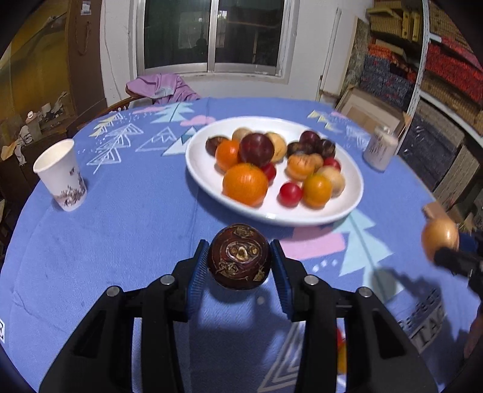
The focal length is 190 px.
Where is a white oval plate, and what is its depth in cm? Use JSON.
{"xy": [196, 150], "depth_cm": 25.0}
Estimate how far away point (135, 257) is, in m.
0.159
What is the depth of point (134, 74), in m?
0.959
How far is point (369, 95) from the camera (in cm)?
96.6
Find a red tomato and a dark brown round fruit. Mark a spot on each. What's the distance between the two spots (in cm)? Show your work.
Red tomato: at (290, 194), depth ≈ 19.9 cm
Dark brown round fruit: at (238, 254), depth ≈ 10.3 cm
Offset in the image plane ≈ 6.8 cm
Depth offset = 19.9 - 10.3 = 9.6 cm
Straight-line distance = sqrt(offset in the image plane^2 + depth offset^2) = sqrt(6.8^2 + 9.6^2) = 11.8 cm
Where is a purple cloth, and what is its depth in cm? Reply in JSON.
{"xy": [163, 88], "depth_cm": 82.6}
